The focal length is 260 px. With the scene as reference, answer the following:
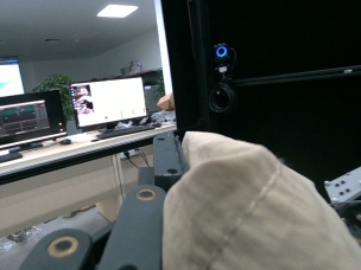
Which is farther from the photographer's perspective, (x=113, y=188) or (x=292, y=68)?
(x=113, y=188)

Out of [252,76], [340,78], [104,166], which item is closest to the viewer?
[340,78]

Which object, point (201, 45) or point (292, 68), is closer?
point (292, 68)

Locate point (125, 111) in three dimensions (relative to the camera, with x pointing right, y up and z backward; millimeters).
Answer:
(-451, 188, -2067)

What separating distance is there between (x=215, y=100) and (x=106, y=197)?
3.177 ft

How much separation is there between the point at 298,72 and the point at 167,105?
1.279m

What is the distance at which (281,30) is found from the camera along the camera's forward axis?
1.224 metres

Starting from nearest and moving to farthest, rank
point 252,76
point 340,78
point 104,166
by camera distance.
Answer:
point 340,78 → point 252,76 → point 104,166

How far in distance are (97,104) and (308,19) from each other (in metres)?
1.441

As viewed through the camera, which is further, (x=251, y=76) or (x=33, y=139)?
(x=33, y=139)

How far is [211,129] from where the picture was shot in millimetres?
1569

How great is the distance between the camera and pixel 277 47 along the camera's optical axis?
4.131 feet

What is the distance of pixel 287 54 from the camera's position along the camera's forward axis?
4.044 ft

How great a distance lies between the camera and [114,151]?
4.117ft

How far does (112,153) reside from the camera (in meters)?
1.236

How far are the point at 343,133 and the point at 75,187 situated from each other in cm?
146.2

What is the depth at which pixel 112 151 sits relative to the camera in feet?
4.097

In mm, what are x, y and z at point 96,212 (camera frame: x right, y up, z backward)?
(-715, -663, -2137)

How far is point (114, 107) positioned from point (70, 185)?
0.722 metres

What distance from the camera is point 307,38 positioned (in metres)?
1.160

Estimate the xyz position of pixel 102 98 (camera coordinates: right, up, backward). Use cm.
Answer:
(-60.2, 27.9, -194.9)

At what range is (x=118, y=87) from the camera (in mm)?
2007

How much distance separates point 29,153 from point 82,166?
0.353 meters
